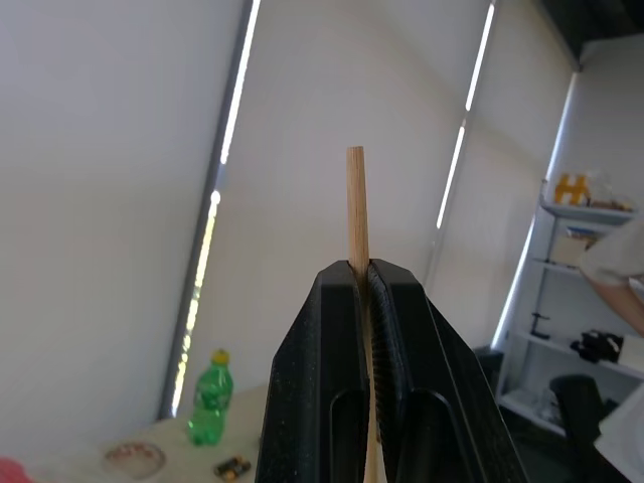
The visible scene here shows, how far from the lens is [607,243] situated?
3.145ft

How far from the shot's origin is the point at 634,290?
0.921 metres

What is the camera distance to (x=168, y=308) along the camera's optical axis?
3.000ft

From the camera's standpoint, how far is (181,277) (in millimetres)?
925

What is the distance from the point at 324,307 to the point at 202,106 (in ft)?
2.940

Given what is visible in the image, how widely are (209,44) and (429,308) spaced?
93.2cm

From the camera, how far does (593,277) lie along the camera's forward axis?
37.34 inches

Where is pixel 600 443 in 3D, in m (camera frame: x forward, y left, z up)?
(0.864, -0.617, -0.445)

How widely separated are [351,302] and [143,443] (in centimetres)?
66.3

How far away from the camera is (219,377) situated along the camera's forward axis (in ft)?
2.135

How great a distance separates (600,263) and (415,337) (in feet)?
3.605

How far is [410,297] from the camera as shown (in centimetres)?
7.6

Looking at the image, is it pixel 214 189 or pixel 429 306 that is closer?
pixel 429 306

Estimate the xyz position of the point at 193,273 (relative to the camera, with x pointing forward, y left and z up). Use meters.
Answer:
(0.947, 0.307, -0.073)

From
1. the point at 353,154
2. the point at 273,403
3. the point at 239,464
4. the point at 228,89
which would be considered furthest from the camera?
the point at 228,89

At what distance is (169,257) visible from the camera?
0.888 m

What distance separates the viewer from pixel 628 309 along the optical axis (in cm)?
89.8

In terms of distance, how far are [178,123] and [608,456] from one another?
1169 millimetres

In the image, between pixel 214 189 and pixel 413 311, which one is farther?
pixel 214 189

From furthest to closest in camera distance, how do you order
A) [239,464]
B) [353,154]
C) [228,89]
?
[228,89], [239,464], [353,154]

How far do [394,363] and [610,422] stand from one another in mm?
1101

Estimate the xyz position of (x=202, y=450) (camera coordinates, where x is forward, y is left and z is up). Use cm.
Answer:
(62.9, 19.1, -33.4)

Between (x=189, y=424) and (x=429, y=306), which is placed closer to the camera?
(x=429, y=306)
